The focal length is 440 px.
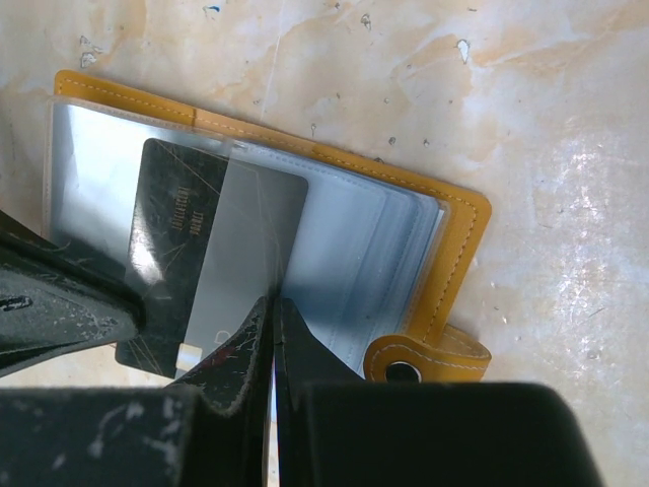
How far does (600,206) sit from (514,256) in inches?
1.01

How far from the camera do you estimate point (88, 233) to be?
0.499 ft

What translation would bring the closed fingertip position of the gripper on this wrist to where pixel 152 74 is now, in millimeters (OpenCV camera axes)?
(-48, -84, 10)

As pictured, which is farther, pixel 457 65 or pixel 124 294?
pixel 124 294

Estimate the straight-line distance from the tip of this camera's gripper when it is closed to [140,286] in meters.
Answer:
0.050

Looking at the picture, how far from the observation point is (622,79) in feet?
0.396

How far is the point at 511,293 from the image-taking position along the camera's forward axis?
137 mm

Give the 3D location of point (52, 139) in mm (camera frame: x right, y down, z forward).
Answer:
(-96, -37, 146)

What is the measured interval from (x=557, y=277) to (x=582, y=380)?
0.033 m

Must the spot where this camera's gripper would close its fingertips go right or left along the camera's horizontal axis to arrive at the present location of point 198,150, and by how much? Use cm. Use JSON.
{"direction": "left", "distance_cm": 2.4}

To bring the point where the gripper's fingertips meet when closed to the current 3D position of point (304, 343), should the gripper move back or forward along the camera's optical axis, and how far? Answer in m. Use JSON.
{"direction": "back", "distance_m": 0.048}

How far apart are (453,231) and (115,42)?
0.142m

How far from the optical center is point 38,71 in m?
0.173

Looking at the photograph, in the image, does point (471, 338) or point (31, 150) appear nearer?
point (471, 338)

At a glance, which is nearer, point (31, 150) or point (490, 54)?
point (490, 54)

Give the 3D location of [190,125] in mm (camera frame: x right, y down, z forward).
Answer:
(-47, -41, 149)

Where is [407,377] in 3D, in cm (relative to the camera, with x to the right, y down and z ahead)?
(2.3, 3.7, 12.4)

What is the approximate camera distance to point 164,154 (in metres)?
0.140

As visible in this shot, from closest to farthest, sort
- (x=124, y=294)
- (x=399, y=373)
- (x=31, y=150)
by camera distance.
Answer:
(x=399, y=373) → (x=124, y=294) → (x=31, y=150)

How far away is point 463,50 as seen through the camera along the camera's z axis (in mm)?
129

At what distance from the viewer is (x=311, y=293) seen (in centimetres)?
14.5

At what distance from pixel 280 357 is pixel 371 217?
5.9 cm

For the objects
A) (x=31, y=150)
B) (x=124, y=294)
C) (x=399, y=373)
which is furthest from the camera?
(x=31, y=150)

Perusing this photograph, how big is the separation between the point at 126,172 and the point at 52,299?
4.8cm

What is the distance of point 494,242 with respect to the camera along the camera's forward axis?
0.136 m

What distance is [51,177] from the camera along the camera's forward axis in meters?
0.149

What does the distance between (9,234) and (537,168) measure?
16.4cm
